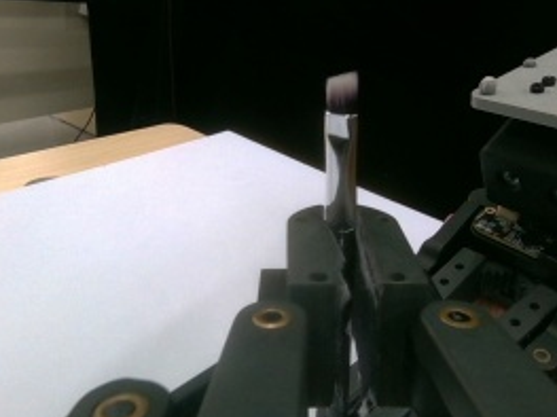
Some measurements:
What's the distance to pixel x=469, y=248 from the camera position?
about 180 millimetres
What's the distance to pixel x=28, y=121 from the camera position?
about 1824 millimetres
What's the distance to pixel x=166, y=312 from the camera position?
about 316 millimetres
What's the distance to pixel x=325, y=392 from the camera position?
about 80 millimetres
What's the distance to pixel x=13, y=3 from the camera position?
about 1424 millimetres
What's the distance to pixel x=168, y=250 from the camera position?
about 377 millimetres
